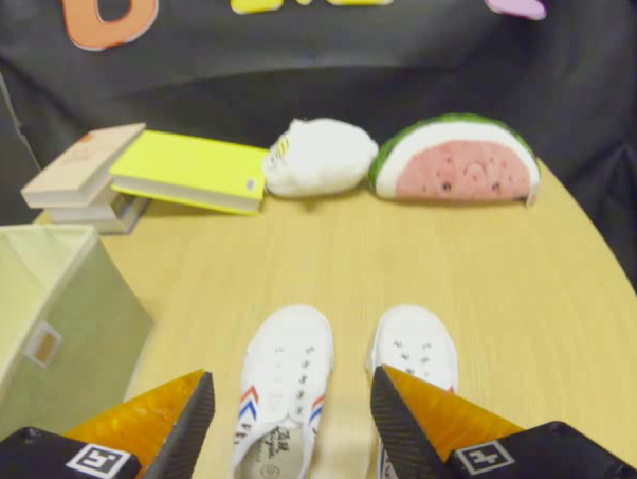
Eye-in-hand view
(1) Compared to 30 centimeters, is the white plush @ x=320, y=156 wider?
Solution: no
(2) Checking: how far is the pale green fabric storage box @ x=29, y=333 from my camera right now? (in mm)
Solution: Roughly 202 millimeters from the viewpoint.
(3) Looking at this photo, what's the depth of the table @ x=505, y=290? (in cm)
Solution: Its depth is about 35.5 centimeters.
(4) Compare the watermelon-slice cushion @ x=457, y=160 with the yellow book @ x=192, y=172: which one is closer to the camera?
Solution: The watermelon-slice cushion is closer.
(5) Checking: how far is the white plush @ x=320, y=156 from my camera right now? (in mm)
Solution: 518 millimeters or so.
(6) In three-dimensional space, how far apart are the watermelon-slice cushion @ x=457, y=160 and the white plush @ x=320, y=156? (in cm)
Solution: About 21.4 centimeters, straight-line.
